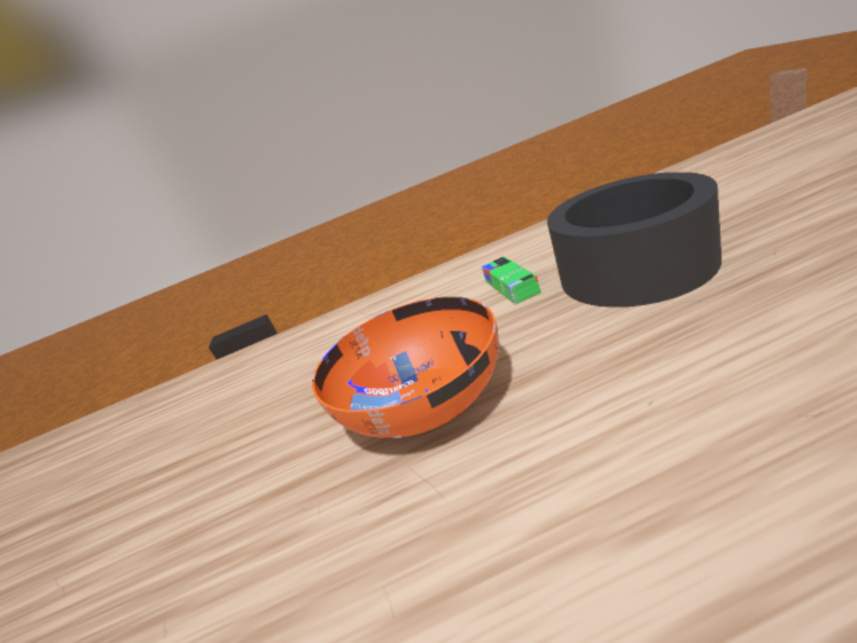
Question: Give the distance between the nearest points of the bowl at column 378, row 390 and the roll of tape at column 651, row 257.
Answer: 7.0 centimeters

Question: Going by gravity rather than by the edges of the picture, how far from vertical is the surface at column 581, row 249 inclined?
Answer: 0°

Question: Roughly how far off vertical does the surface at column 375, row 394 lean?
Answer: 56°

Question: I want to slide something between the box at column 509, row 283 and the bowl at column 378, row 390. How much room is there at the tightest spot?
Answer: 5.6 centimeters

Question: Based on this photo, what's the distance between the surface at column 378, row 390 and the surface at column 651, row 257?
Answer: 17.5 centimeters

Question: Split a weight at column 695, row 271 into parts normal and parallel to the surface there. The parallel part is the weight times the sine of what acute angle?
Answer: 90°

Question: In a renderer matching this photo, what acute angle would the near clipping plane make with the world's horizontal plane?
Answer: 64°

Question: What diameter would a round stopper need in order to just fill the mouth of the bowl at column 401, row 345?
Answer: 10.1 centimeters

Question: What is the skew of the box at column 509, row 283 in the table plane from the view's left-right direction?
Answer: 74°

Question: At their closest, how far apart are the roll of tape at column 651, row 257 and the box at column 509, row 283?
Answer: 1.5 centimeters

